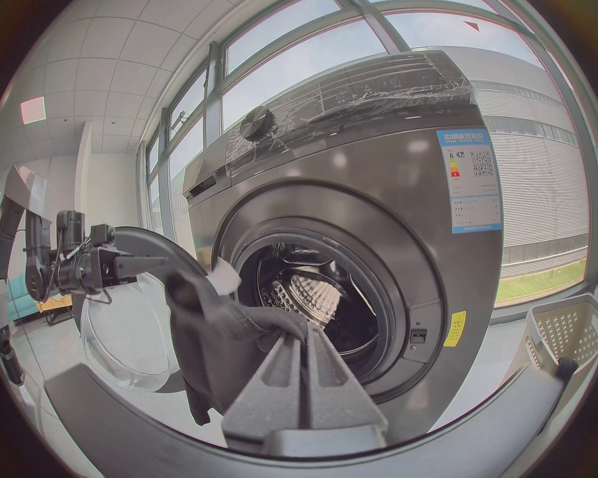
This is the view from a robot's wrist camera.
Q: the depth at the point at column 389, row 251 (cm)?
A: approx. 17 cm
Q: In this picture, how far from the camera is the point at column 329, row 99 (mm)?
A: approx. 161 mm
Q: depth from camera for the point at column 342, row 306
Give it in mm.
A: approx. 521 mm
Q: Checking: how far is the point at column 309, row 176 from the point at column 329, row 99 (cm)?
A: approx. 10 cm
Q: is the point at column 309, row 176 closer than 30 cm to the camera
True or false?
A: true
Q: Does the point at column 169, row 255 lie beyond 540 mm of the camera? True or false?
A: false
